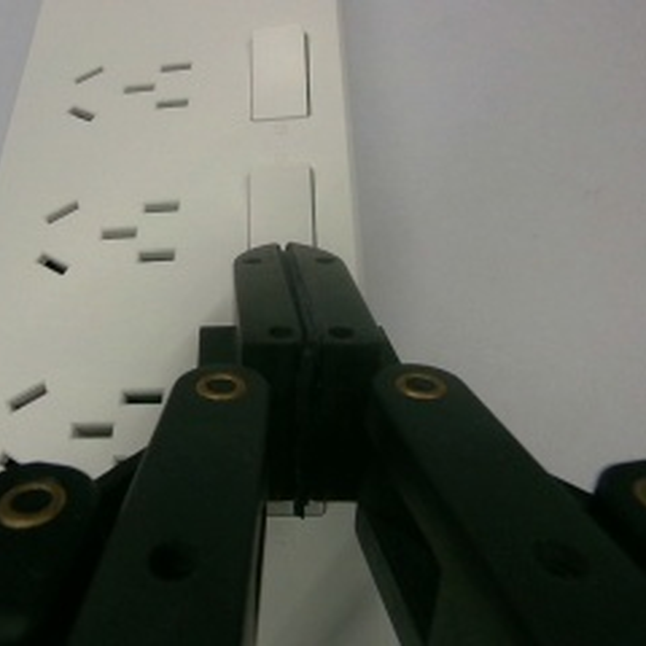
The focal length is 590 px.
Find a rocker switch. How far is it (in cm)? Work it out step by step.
Position in the image: (281, 205)
Edge pixels: (248, 205), (313, 205)
Size in pixels = 313 - 248 = 65 px
Real size ≈ 1.4 cm
Distance from the camera = focal length * real size / size in pixels = 590 * 1.4 / 65 = 12.7 cm
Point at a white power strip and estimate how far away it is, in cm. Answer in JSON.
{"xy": [117, 243], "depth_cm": 13.1}
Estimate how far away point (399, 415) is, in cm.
7.2
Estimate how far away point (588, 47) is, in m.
0.17
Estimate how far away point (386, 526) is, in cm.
7.8
